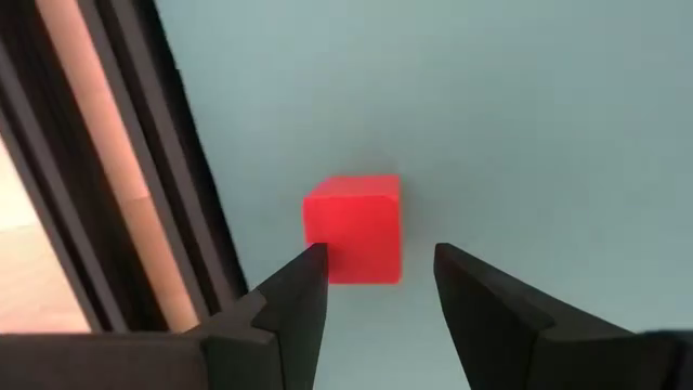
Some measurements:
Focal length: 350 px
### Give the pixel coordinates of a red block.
(354, 229)

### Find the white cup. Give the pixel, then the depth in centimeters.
I don't see the white cup anywhere in the frame.

